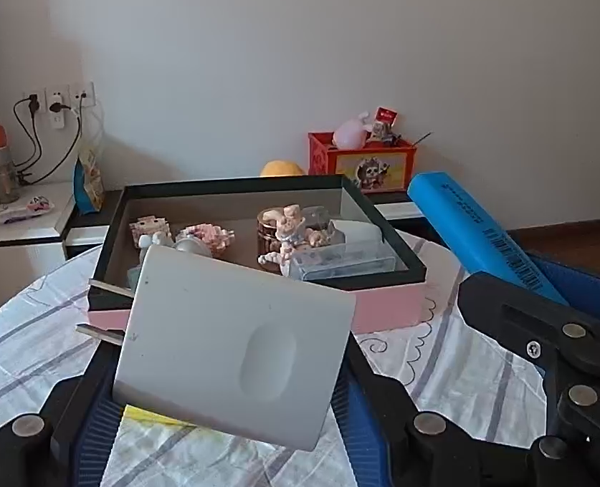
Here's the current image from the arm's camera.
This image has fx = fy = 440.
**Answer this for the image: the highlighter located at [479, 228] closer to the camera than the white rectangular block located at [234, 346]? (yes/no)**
no

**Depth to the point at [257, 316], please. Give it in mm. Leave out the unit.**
96

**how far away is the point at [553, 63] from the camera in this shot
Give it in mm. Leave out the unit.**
1702

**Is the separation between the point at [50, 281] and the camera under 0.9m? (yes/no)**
yes

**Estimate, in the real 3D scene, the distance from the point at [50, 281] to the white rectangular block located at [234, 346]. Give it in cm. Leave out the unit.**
40.5

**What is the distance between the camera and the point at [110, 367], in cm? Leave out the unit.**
9.3

